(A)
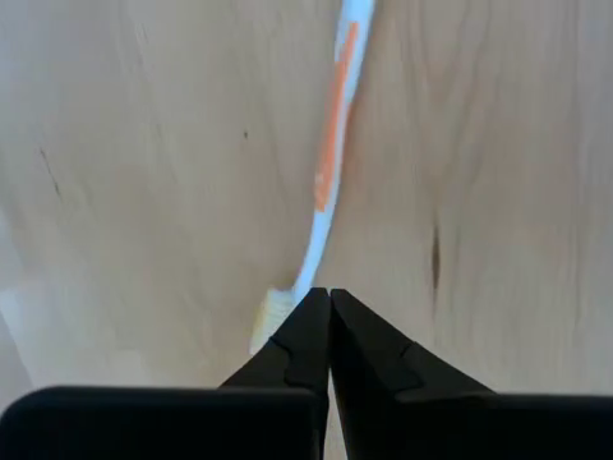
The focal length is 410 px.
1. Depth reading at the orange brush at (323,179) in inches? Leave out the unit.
5.9
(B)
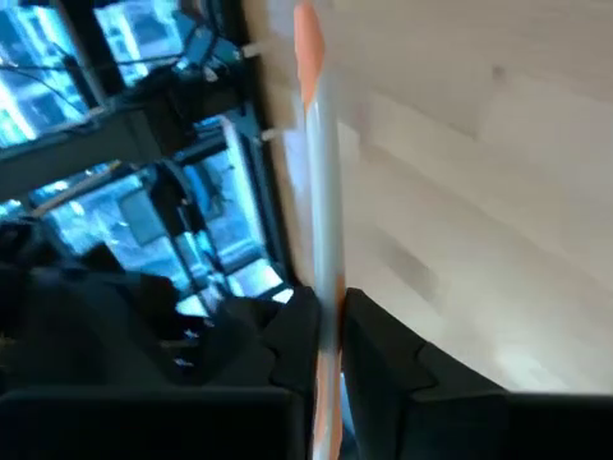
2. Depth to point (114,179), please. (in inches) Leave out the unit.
132.3
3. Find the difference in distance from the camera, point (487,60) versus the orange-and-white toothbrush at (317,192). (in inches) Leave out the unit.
4.9
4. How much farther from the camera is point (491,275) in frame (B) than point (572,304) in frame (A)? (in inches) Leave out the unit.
6.6
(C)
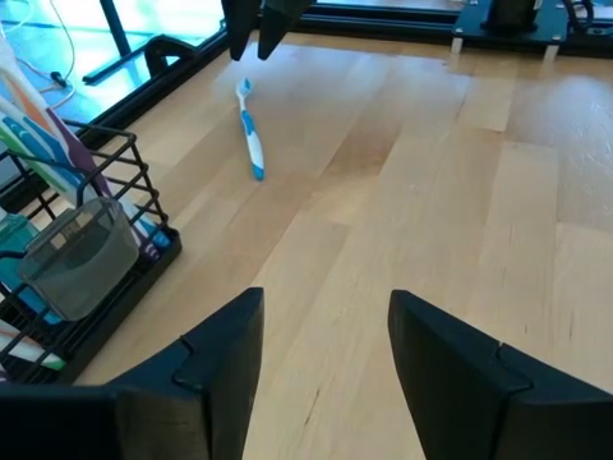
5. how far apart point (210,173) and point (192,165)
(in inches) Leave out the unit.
1.0
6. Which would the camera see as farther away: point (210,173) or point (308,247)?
point (210,173)
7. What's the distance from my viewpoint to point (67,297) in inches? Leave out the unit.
8.2
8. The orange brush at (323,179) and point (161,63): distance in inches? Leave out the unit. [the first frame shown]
3.0
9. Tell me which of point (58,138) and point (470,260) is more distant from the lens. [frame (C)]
point (470,260)
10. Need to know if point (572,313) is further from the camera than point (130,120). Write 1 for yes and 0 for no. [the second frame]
0
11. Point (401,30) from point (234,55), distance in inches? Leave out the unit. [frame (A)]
2.3
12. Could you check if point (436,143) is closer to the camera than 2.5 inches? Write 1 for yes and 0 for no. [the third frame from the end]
0
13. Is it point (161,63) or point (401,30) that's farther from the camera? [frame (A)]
point (161,63)
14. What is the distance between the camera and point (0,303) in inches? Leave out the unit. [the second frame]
5.8
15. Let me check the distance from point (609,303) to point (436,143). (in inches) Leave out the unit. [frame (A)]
3.0
